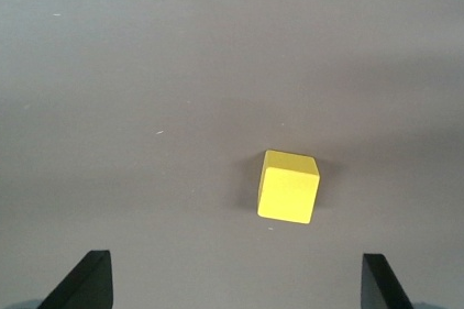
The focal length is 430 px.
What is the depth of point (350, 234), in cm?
45.2
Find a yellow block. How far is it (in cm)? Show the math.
Position in the image: (289, 174)
Edge pixels: (283, 220), (294, 154)
Span in the image = √((294 − 283)² + (220 − 154)²) = 67 px
Physical span ≈ 6.5 cm
Distance = focal length × physical span ÷ span in the image = 430 × 6.5 ÷ 67 = 41.7 cm
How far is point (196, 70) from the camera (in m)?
0.409
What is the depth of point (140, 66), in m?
0.407
